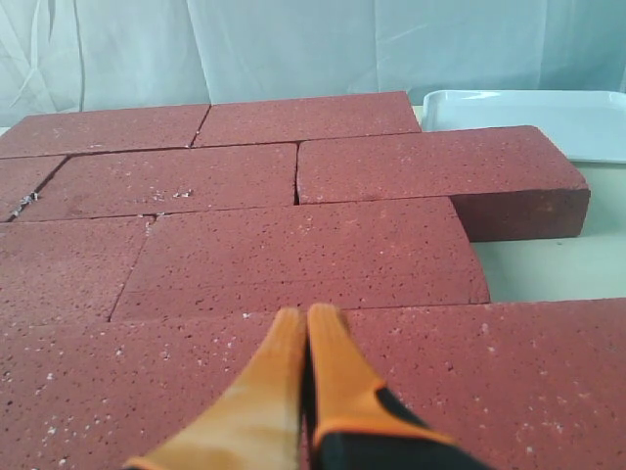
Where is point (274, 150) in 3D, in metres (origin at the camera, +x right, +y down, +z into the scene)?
(-0.037, -0.066, 0.484)

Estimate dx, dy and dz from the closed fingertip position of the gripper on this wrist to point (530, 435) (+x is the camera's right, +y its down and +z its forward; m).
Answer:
(0.100, 0.067, 0.101)

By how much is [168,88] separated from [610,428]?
68.1cm

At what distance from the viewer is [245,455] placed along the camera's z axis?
2.39 inches

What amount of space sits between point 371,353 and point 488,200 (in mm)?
191

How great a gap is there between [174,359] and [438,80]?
0.57 metres

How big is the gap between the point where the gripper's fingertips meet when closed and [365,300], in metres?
0.19

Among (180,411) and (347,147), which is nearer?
(180,411)

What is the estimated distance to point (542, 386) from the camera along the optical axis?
0.792 ft

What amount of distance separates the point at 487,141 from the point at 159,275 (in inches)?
12.60

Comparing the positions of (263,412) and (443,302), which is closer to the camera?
(263,412)

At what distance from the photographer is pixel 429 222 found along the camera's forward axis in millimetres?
362

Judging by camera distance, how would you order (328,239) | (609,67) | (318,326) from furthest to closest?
1. (609,67)
2. (328,239)
3. (318,326)

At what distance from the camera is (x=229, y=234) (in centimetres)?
36.9

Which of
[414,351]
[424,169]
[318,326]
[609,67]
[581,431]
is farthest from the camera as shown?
[609,67]

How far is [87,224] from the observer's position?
397 millimetres

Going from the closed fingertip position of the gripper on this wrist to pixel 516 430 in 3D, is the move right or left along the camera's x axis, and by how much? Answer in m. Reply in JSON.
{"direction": "right", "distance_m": 0.095}

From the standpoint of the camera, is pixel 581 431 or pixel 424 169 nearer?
pixel 581 431

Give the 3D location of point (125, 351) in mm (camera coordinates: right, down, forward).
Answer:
(-107, 78, 280)

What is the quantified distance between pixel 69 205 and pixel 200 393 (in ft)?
0.82

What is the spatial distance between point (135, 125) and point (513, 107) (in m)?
0.48

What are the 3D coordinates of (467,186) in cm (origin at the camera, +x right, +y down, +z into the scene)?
(12.9, -2.4, 39.9)

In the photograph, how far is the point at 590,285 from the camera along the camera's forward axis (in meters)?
0.37

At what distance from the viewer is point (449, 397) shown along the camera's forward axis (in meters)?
0.24

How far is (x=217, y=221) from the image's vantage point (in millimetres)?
384

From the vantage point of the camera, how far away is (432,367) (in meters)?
0.25

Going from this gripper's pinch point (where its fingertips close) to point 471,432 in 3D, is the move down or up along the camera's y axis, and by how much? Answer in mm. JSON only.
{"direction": "down", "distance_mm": 68}
